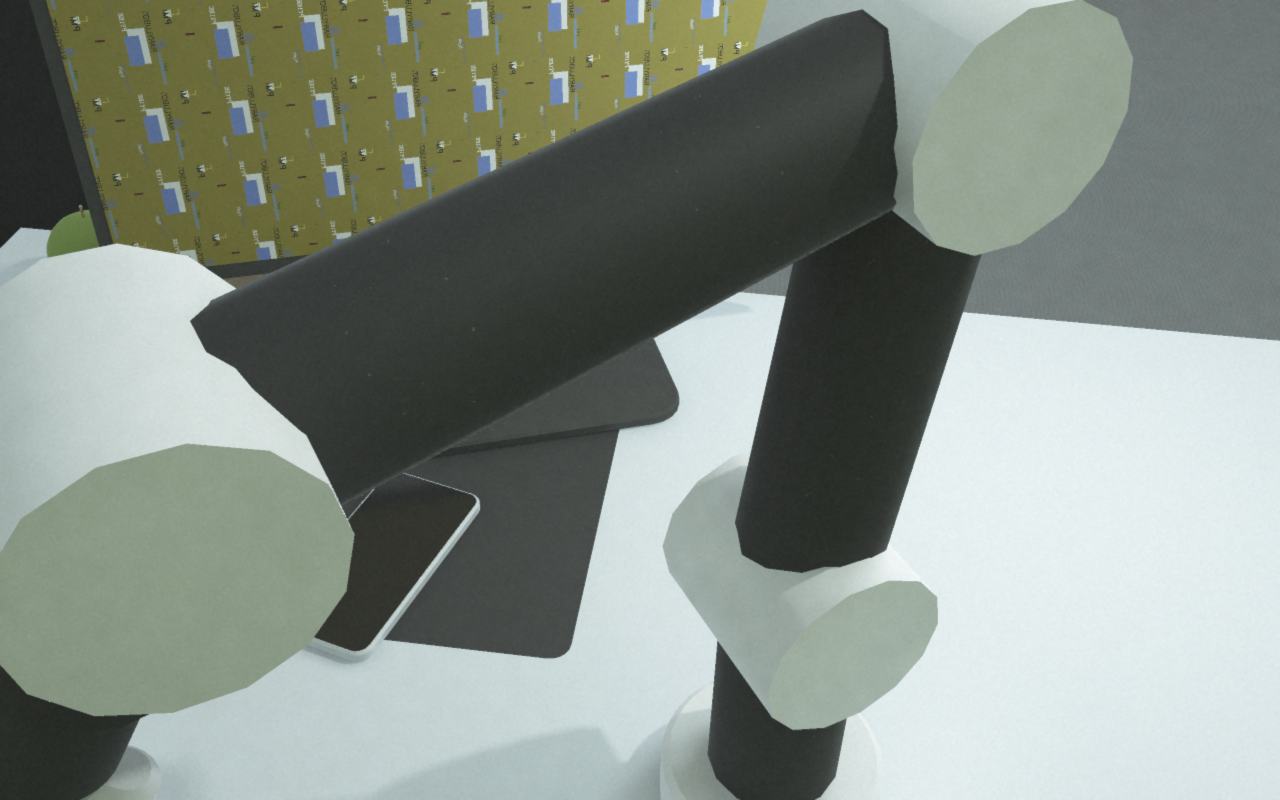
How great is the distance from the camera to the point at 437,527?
32.90 inches

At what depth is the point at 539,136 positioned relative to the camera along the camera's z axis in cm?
85.7

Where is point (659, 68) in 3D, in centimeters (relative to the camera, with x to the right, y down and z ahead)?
(1.3, -22.1, 84.9)

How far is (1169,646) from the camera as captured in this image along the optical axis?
78.0cm

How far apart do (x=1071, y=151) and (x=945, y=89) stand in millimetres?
69

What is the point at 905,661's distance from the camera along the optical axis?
0.580 metres

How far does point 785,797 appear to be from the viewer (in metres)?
0.639

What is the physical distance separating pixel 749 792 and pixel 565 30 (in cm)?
47.9

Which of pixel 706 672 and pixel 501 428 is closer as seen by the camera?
pixel 706 672

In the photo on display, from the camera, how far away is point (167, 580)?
12.40 inches

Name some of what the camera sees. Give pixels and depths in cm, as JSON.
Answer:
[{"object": "phone", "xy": [393, 559], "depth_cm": 81.2}]

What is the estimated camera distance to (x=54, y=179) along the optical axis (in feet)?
7.633

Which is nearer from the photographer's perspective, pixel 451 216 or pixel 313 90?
pixel 451 216

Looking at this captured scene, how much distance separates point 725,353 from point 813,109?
61.6cm

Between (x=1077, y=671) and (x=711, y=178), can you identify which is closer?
(x=711, y=178)

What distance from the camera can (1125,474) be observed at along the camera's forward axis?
0.903 metres

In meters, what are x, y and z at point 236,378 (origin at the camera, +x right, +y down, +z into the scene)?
(-0.104, -0.006, 0.328)

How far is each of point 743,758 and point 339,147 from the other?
46.4cm
